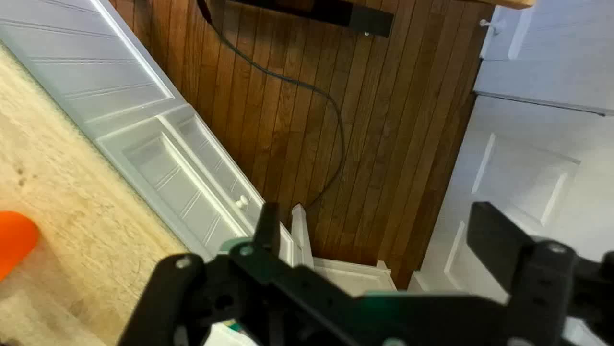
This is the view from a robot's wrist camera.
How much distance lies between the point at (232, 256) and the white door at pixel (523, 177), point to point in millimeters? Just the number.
1083

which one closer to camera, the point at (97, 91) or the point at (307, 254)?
point at (97, 91)

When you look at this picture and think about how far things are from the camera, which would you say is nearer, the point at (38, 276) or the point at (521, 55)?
point at (38, 276)

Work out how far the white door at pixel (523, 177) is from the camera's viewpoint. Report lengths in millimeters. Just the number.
996

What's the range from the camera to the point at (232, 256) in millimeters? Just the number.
113

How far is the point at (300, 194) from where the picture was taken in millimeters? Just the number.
1327

